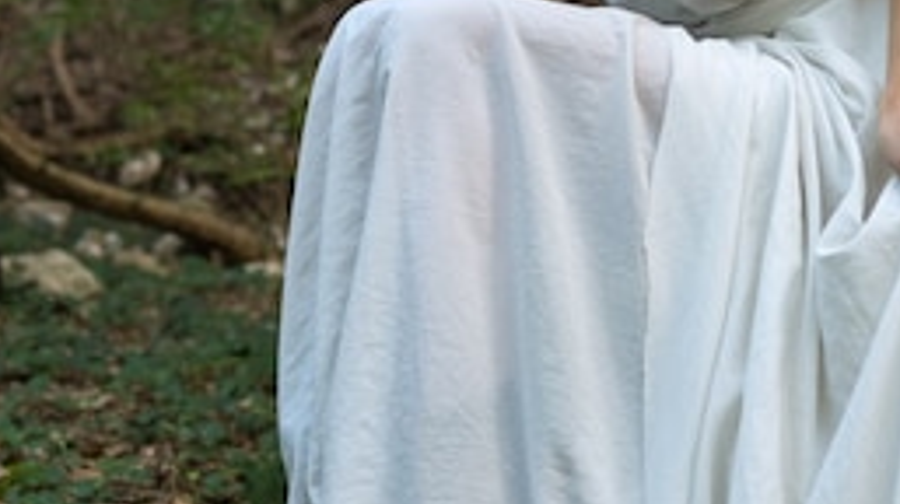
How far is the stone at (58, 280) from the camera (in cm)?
682.0
